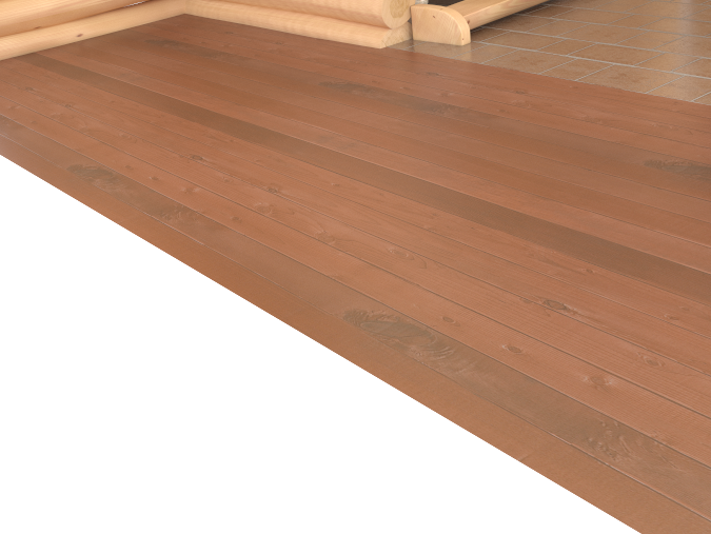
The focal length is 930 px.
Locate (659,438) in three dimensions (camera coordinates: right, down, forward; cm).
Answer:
(90, 51, 284)

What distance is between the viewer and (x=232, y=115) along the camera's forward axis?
20.1 feet

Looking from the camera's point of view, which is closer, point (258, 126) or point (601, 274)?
point (601, 274)

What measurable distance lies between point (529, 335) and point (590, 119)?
2.32 m

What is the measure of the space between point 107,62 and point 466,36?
121 inches

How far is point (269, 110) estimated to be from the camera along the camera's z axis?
6.15 m

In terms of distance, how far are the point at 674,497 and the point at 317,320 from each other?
150 cm

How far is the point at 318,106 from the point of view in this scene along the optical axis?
20.0ft

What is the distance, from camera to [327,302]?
3764 mm

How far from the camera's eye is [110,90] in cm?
705

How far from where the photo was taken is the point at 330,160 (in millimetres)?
5187

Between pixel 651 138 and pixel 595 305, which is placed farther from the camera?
pixel 651 138

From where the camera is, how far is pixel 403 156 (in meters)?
5.13

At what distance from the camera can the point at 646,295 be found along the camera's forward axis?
3.57 m

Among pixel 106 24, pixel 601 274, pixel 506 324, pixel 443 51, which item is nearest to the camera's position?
pixel 506 324

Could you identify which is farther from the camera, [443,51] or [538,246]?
[443,51]

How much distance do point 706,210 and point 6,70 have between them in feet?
20.3

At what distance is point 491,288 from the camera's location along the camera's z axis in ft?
12.3

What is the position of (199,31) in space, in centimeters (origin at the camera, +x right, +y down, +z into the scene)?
(-146, -221, 859)

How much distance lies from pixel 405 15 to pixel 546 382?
478 cm

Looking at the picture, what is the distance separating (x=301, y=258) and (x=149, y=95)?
10.5ft

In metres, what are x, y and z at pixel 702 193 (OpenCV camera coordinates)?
(1.57, -0.34, 4.31)

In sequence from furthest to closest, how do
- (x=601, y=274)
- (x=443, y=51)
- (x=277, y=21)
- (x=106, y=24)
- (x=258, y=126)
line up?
(x=106, y=24) > (x=277, y=21) > (x=443, y=51) > (x=258, y=126) > (x=601, y=274)
